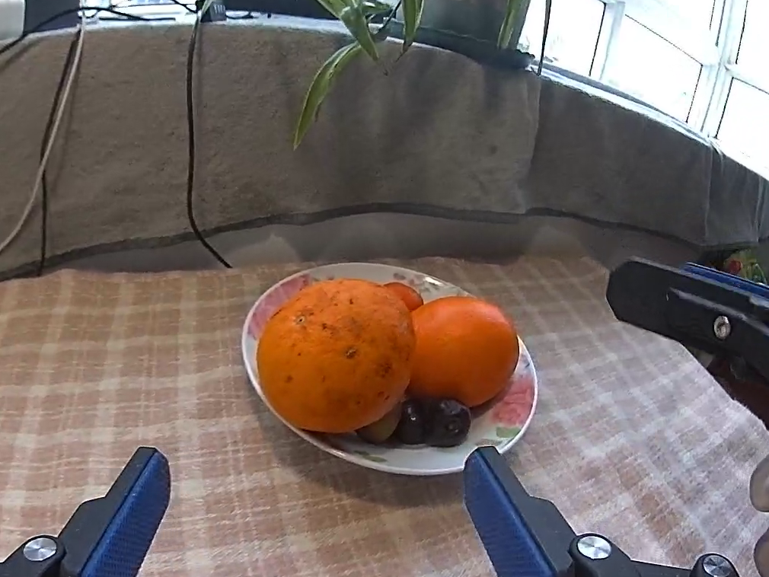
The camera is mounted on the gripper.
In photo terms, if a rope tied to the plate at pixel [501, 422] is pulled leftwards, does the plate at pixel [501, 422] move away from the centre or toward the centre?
toward the centre
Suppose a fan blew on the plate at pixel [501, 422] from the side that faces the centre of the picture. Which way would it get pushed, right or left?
right
